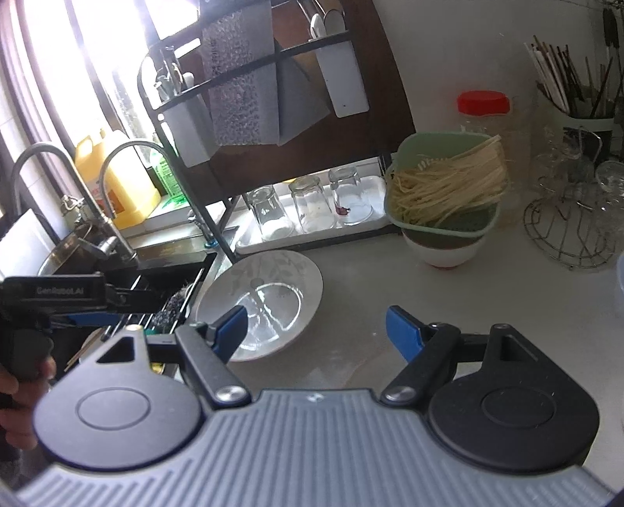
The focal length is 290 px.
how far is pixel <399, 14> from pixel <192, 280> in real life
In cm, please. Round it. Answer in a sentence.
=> The estimated distance from pixel <399, 14> to pixel <192, 280> is 62 cm.
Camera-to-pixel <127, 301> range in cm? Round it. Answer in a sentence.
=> From the viewpoint of this photo, pixel <127, 301> is 18 cm away.
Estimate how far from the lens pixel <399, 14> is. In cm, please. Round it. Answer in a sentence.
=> Pixel <399, 14> has a depth from the camera of 34 cm.
